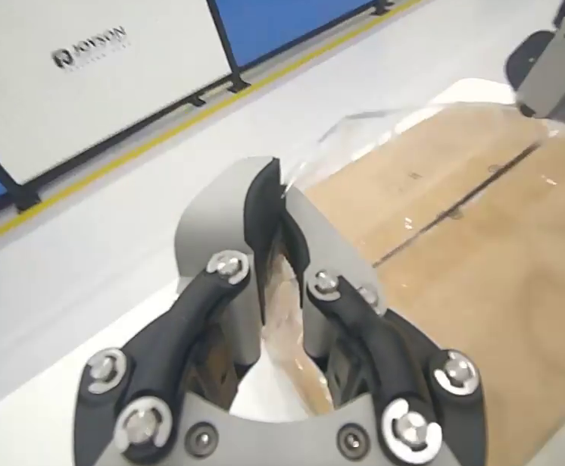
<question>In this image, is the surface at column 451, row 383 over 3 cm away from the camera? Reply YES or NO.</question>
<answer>YES</answer>
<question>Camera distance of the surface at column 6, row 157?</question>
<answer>183.8 cm</answer>
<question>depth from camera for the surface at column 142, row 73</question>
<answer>202.7 cm</answer>
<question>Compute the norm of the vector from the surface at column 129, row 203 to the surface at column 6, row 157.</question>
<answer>76.1 cm</answer>
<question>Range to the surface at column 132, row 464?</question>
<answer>6.2 cm</answer>
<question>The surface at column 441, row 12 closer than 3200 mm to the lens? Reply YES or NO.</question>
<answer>YES</answer>
